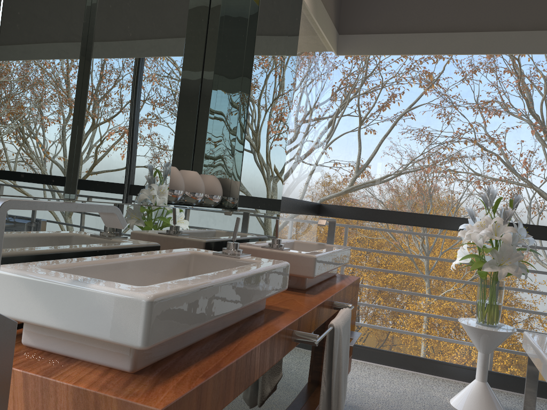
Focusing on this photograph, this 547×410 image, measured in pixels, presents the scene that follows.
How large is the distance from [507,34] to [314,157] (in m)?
2.30

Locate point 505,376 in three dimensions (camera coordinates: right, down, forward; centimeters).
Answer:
(150, 114, 306)

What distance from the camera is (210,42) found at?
2.07m

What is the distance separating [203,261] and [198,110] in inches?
34.4

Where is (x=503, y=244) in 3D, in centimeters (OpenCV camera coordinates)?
(125, 24, 258)

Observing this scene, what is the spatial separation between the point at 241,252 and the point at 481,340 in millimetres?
1835

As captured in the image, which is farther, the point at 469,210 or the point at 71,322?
the point at 469,210

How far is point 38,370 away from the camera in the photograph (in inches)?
30.7

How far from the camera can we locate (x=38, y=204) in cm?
67

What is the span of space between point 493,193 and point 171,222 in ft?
6.40

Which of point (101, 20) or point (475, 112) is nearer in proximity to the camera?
point (101, 20)

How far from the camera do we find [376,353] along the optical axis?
131 inches

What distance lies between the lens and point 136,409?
698 millimetres

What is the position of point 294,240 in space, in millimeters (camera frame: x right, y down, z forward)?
(111, 211, 2485)

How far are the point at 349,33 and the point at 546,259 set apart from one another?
14869mm

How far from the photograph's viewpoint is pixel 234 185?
6.56ft

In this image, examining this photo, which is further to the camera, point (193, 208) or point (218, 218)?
point (218, 218)

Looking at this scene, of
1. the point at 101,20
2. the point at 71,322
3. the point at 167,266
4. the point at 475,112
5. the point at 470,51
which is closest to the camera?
the point at 71,322

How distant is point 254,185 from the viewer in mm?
2136

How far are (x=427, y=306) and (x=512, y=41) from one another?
1302 inches

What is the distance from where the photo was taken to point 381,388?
285 cm

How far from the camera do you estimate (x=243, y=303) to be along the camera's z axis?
1.11 metres

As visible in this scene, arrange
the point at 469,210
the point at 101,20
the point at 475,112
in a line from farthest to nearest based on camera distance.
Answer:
the point at 475,112 → the point at 469,210 → the point at 101,20
